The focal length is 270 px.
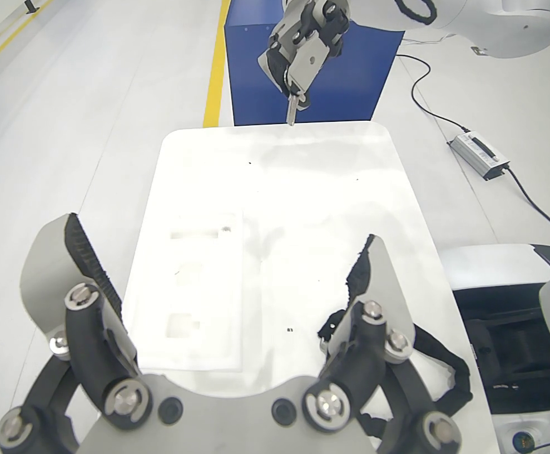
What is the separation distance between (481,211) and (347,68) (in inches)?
42.86

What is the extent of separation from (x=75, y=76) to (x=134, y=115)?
2.885 ft

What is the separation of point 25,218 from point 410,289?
1.739 m

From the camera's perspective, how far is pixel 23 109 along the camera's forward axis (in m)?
1.665

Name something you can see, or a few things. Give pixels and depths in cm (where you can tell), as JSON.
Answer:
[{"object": "chain", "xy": [451, 366]}, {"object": "blue cabinet", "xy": [316, 93], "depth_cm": 72.9}, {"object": "power adapter", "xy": [479, 155], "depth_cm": 145.3}]

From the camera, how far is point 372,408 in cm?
40.3

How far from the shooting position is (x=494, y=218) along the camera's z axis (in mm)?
1345

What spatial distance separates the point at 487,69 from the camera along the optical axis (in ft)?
6.543

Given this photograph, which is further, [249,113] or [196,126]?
[196,126]

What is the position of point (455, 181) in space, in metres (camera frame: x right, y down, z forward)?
(0.899, -0.228, 1.450)

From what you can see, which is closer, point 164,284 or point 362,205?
point 164,284

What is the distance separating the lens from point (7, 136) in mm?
1522

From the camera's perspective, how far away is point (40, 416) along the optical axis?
0.058 metres

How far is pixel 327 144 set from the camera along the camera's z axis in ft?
2.282

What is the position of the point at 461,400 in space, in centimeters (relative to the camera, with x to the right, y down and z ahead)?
(26.5, 24.6, 40.1)

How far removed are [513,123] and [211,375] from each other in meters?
2.167

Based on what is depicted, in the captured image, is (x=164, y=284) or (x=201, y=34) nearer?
(x=164, y=284)

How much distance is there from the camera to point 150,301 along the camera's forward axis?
1.441 feet
